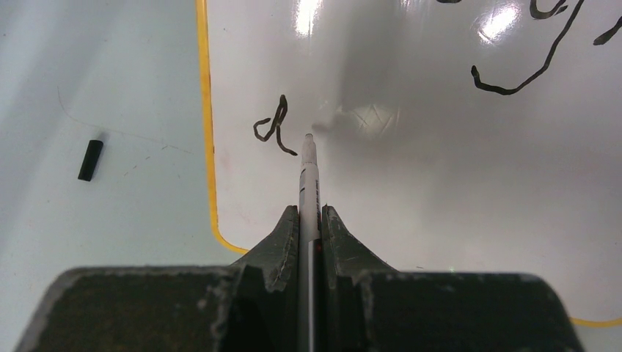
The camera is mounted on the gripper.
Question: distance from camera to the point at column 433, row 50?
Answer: Approximately 16.4 centimeters

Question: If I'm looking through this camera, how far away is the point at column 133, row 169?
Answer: Approximately 31.7 centimeters

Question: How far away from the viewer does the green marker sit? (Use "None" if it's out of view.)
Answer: None

